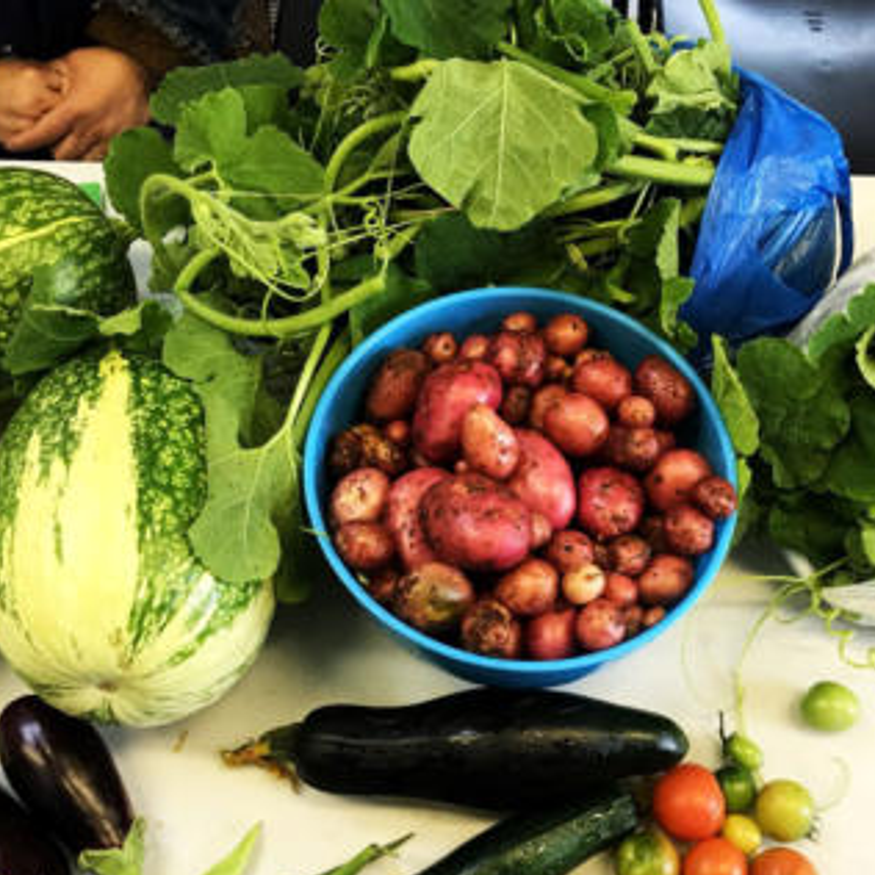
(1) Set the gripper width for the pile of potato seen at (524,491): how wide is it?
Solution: 240 millimeters
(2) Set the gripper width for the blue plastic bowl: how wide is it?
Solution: 266 millimeters
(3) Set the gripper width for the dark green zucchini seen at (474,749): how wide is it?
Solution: 66 millimeters
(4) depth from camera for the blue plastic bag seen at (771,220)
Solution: 872 millimeters
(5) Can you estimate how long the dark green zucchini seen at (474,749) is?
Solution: 274 millimeters
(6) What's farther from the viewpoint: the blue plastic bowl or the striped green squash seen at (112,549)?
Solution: the blue plastic bowl
